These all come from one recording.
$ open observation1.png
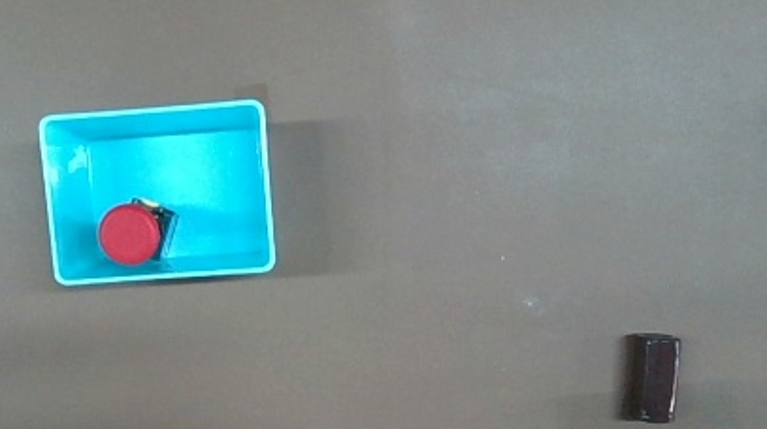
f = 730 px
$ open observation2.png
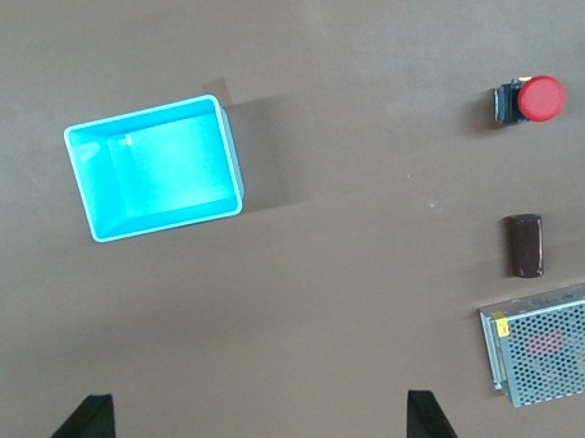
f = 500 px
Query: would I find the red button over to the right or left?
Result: right
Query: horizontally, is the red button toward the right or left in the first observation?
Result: left
